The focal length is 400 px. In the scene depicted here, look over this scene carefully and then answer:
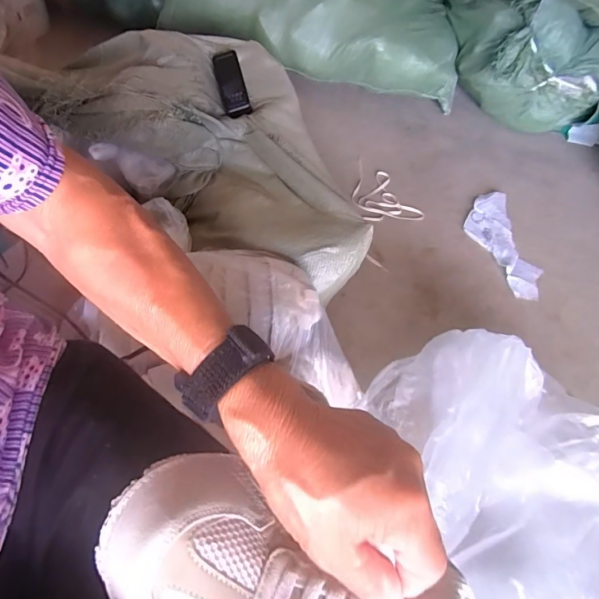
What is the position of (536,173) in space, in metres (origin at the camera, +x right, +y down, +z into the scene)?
(0.674, -0.373, 1.191)

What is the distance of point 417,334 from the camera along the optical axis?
830 mm

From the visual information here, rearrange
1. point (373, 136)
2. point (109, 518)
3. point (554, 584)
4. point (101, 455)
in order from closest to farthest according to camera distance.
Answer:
point (109, 518) → point (101, 455) → point (554, 584) → point (373, 136)

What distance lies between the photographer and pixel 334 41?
3.522ft

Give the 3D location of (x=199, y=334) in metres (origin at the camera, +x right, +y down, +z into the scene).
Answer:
(-0.055, 0.018, 0.214)

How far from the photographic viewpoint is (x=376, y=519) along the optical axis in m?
0.204

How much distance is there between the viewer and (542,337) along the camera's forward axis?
0.881 meters

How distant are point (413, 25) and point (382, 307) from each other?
86.3 cm

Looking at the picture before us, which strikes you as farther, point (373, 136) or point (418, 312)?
point (373, 136)

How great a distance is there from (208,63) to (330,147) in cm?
41.2

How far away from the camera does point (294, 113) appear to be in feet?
2.628

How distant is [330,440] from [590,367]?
84.2cm

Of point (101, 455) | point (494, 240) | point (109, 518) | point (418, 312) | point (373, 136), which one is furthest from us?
point (373, 136)

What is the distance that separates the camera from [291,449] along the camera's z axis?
0.204m

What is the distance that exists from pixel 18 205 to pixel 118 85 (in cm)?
55.4

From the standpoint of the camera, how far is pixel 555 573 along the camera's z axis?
1.548 ft

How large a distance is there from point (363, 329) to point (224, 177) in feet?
1.347

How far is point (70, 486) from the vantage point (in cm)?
23.9

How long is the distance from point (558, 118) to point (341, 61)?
649mm

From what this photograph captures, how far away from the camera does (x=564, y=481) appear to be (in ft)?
1.894

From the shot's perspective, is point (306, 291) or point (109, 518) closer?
point (109, 518)

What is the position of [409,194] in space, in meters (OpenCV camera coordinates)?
(0.275, -0.276, 1.033)

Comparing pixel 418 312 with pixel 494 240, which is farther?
pixel 494 240
